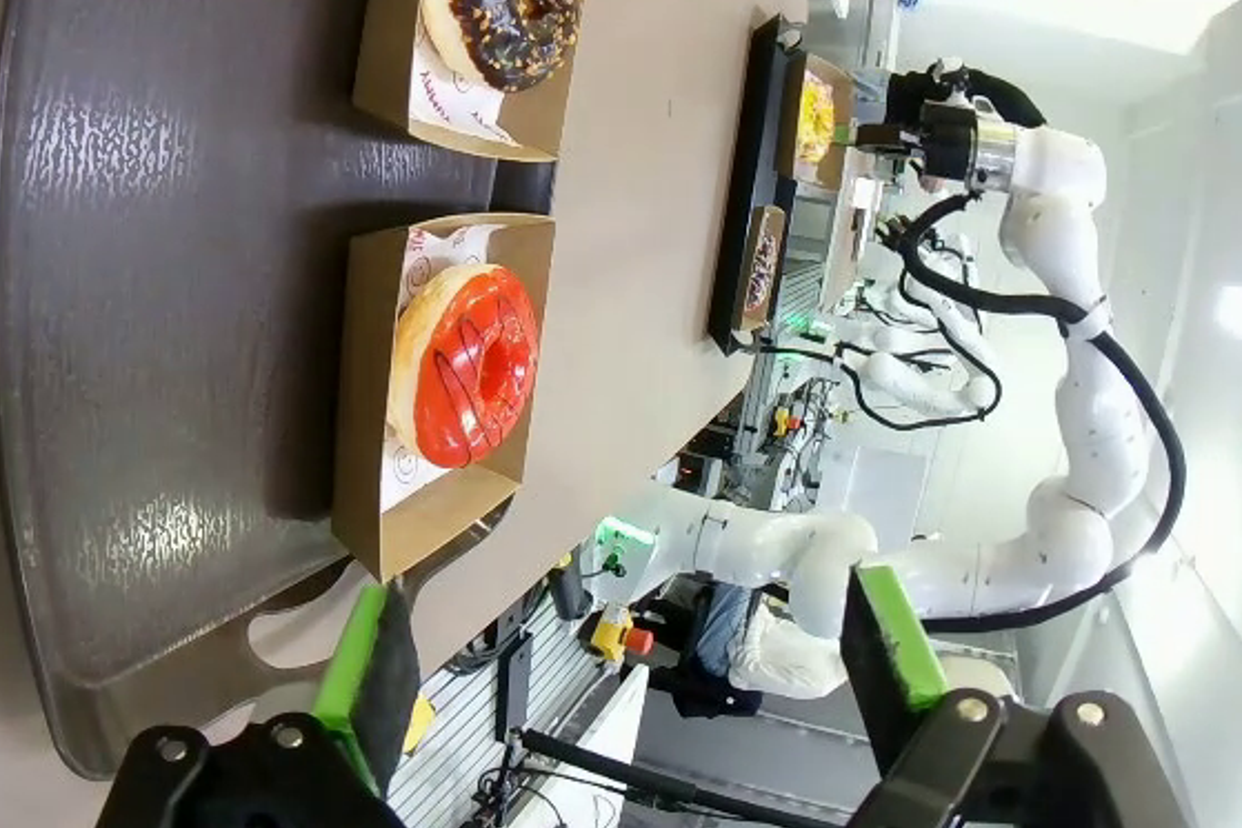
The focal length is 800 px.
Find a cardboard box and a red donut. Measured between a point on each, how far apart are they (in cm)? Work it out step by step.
Cardboard box: pixel (416, 527), depth ≈ 34.4 cm
Red donut: pixel (465, 338), depth ≈ 32.7 cm
Gap in the image plane ≈ 8.9 cm
Depth gap = 34.4 - 32.7 = 1.7 cm
Distance = sqrt(gap in the image plane^2 + depth gap^2) = sqrt(8.9^2 + 1.7^2) = 9.1 cm
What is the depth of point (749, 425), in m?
2.501
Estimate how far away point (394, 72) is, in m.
0.257
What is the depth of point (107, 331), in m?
0.200
